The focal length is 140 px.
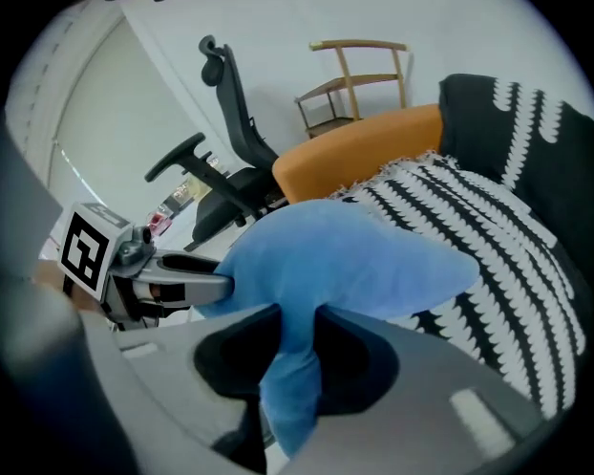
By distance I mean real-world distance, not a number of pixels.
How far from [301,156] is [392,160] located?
10.82 inches

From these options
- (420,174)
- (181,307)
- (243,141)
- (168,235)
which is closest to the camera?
(181,307)

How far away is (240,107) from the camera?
456 mm

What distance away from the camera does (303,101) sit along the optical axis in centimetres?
82.6

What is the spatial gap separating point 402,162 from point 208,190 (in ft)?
4.845

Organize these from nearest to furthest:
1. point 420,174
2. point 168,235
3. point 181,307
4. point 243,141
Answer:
point 181,307 < point 420,174 < point 243,141 < point 168,235

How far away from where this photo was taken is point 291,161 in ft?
1.150

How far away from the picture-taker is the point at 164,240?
1512mm

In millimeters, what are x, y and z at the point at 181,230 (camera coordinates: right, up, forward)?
(-1389, 78, 1481)

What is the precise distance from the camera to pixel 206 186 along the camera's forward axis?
1.199 metres

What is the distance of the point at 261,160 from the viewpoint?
2.048 feet

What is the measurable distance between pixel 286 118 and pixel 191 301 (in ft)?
4.085

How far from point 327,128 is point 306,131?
0.226 metres

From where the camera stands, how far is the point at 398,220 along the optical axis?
26.8 centimetres

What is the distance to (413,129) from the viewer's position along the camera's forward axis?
0.295m

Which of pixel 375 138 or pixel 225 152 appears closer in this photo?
pixel 375 138

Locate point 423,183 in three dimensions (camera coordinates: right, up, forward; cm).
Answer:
(31.3, 13.2, 27.8)

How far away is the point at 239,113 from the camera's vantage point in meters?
0.471

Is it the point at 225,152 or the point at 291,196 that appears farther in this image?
the point at 225,152

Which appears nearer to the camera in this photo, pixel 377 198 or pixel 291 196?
pixel 377 198

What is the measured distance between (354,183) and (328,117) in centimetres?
93.0

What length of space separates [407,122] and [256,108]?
1020mm

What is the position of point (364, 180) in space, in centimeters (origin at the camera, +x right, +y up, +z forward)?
(20.2, 17.2, 39.4)
